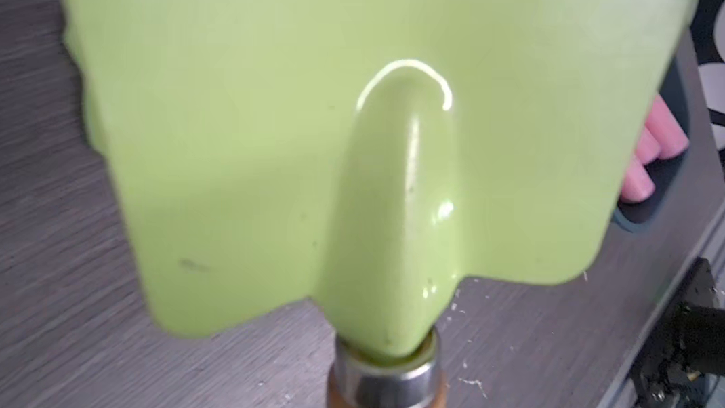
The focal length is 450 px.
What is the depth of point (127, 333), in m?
0.188
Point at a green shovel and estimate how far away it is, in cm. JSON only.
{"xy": [366, 53], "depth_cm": 5.5}
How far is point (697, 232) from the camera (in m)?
0.543
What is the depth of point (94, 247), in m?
0.183
